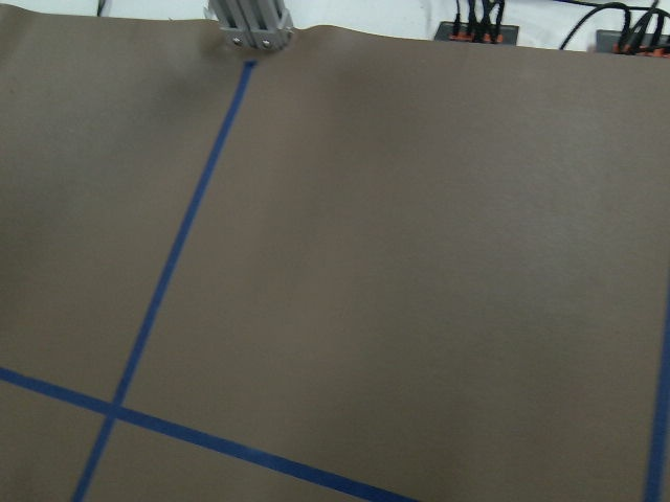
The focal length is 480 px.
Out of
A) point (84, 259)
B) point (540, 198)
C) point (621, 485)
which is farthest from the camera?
point (84, 259)

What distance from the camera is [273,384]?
375 mm

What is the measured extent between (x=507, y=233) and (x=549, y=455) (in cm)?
16.4

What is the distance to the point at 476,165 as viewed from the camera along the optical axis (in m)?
0.417

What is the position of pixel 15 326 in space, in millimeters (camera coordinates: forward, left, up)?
(440, 292, -71)

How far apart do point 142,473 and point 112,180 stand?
0.918 feet

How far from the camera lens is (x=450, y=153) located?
427 mm

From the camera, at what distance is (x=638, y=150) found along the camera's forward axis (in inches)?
15.59

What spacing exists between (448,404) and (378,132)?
9.72 inches

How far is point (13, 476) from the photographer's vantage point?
0.385m

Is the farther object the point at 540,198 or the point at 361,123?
the point at 361,123

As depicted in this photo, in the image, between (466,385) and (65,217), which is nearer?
(466,385)

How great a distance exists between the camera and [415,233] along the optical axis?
1.322ft

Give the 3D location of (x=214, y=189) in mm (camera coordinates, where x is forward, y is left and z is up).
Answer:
(459, 115, 57)

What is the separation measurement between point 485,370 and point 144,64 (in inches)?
18.98

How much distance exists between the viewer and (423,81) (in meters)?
0.464

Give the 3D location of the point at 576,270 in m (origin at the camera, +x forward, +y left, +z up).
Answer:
(0.367, -0.183, -0.016)

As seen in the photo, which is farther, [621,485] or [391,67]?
[391,67]

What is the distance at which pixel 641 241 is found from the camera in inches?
14.42

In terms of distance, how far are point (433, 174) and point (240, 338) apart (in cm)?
21.6

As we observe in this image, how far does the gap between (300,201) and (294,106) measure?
0.109m

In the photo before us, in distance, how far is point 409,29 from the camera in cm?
59.8

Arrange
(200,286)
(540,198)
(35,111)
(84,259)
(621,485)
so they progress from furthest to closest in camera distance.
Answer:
(35,111), (84,259), (200,286), (540,198), (621,485)
